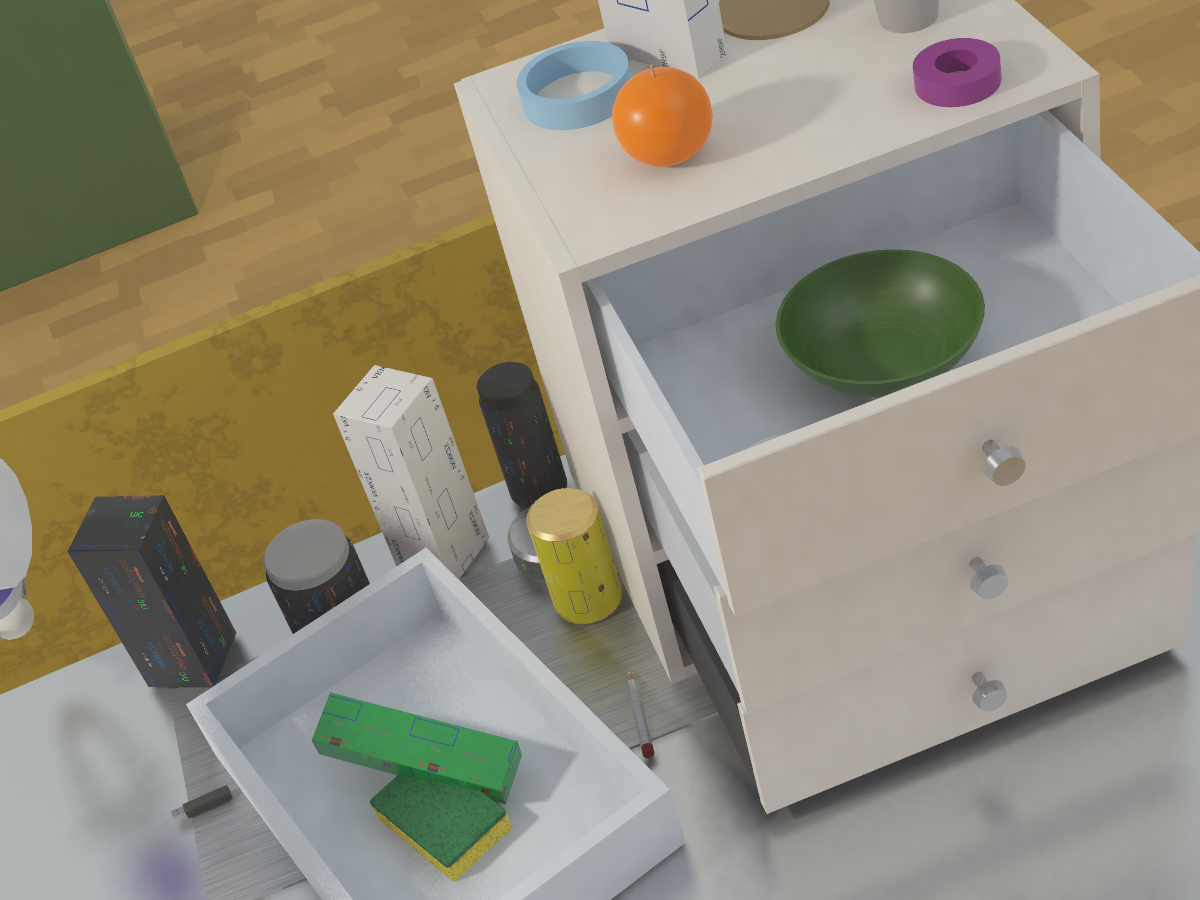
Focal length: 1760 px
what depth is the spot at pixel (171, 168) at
362 centimetres
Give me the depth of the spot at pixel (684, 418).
134 centimetres
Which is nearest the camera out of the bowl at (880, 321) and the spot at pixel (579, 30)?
the bowl at (880, 321)
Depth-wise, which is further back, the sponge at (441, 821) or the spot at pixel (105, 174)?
the spot at pixel (105, 174)
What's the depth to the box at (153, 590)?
159 centimetres
